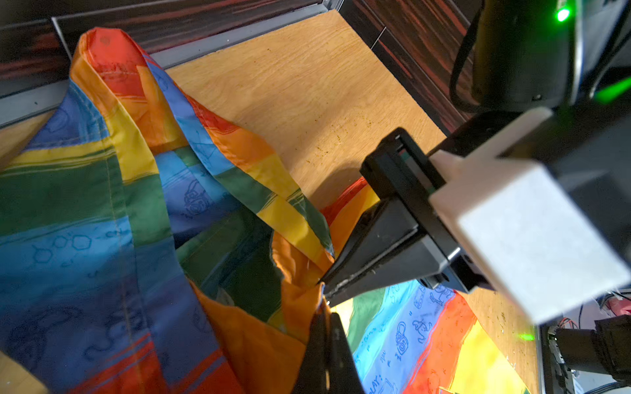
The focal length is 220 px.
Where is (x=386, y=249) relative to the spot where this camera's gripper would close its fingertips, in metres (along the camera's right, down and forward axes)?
(0.039, -0.022, 0.031)

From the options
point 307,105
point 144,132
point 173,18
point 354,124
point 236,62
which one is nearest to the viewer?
point 144,132

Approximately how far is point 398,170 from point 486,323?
0.406 meters

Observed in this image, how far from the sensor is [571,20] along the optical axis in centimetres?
10.0

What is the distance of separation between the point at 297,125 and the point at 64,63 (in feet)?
0.753

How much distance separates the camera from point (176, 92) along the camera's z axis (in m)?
0.206

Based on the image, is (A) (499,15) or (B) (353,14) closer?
(A) (499,15)

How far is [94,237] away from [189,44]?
0.799 ft

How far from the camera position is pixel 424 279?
13.5 cm

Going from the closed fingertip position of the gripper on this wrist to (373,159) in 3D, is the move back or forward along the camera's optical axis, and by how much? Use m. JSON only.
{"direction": "forward", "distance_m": 0.037}

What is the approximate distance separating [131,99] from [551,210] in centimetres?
27.4

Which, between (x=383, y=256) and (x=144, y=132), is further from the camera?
(x=144, y=132)

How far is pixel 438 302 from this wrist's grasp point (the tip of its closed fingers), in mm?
305

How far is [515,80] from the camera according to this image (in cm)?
11.7

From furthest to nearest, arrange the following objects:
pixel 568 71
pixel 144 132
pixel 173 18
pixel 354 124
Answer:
pixel 354 124 → pixel 173 18 → pixel 144 132 → pixel 568 71

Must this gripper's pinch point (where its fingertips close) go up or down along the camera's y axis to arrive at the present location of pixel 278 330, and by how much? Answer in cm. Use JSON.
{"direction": "down", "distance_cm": 3.0}

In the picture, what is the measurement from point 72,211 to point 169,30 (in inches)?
8.58

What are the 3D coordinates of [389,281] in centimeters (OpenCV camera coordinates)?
(4.1, 4.5, 12.5)

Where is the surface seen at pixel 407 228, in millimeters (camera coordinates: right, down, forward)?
(50, 17, 123)

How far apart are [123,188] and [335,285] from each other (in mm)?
170

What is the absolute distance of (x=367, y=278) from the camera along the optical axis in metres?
0.128

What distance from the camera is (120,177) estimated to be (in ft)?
0.551

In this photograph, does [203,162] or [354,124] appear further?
[354,124]

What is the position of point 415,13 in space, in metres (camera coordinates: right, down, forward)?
(0.205, -0.359, 0.461)

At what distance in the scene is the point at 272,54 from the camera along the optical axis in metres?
0.342

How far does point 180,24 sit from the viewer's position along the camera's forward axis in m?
0.260

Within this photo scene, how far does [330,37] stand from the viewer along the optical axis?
44.5cm
